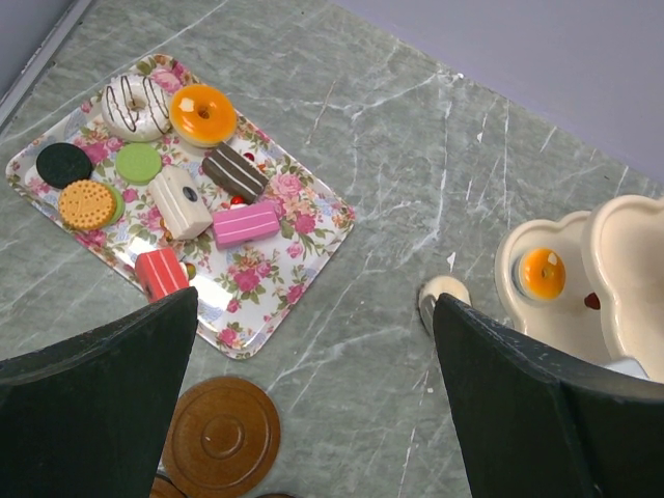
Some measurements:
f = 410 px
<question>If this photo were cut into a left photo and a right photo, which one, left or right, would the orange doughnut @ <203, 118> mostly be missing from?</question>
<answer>right</answer>
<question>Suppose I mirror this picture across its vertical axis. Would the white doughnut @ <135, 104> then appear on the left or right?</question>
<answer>right</answer>
